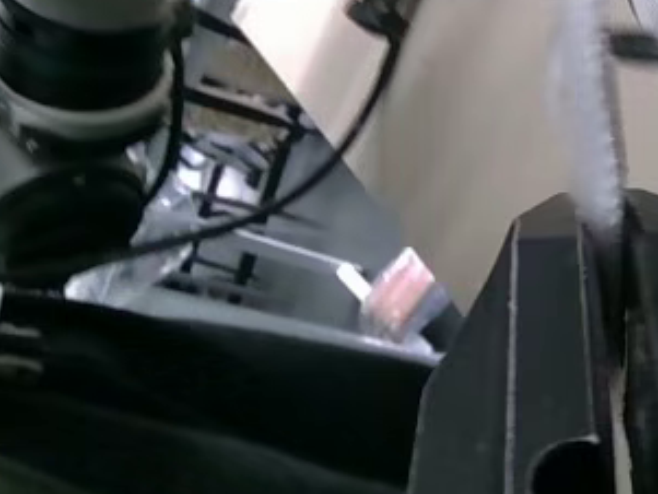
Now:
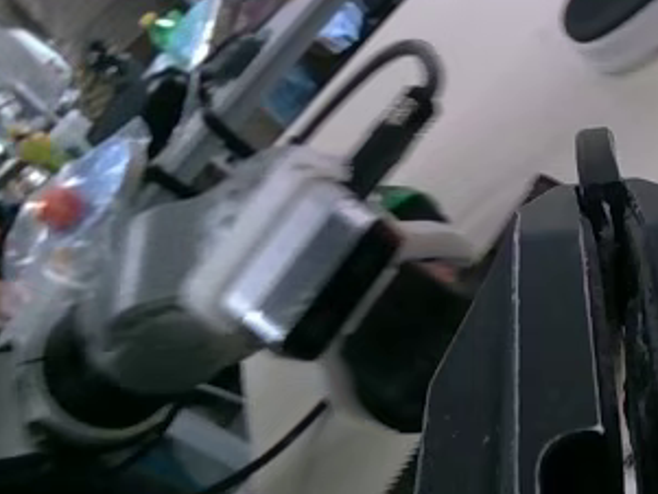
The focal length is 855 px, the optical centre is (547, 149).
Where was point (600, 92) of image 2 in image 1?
out of view
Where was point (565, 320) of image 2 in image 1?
on the gripper
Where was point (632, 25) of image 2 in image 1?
out of view
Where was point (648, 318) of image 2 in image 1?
on the gripper
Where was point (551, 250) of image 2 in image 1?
on the gripper
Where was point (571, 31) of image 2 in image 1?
out of view
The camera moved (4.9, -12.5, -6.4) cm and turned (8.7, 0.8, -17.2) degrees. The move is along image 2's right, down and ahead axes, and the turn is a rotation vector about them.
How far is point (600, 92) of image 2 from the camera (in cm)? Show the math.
Same point in image 1: out of view, so can't triangulate
Estimated depth ~ 41.1 cm
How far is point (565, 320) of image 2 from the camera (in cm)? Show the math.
Same point in image 1: it moves with the camera, so can't triangulate
Estimated depth ~ 7.0 cm
